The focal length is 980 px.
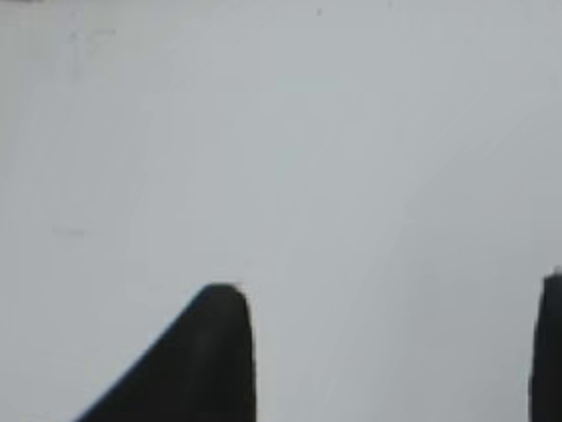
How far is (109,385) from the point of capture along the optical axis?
347 mm

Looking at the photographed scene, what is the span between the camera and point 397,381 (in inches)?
13.41

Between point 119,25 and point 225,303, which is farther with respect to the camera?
point 119,25

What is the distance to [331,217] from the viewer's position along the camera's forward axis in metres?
0.38

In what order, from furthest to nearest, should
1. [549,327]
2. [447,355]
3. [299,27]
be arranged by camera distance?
1. [299,27]
2. [447,355]
3. [549,327]

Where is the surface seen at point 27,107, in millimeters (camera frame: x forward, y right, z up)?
(412, -101, 42)

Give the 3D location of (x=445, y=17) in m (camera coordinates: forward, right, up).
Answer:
(0.428, 0.072, 0.086)

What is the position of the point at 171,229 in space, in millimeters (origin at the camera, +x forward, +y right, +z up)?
(378, -41, -7)

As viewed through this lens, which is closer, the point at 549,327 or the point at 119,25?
the point at 549,327

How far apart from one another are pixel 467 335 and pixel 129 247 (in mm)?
129

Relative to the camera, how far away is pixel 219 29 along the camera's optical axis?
429mm

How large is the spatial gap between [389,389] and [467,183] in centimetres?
9.1

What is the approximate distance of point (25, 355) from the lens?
1.166 ft

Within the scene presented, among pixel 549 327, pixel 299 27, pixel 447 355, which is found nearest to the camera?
pixel 549 327

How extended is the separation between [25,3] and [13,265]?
130 millimetres

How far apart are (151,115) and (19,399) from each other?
0.402 feet

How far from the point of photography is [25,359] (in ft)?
1.16

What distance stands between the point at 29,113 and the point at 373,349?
171mm

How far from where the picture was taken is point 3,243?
38.0 cm

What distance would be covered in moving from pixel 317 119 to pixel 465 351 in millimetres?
116

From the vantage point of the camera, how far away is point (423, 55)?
41.6 centimetres

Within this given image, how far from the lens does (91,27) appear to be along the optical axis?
0.43 metres

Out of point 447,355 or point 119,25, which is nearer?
point 447,355
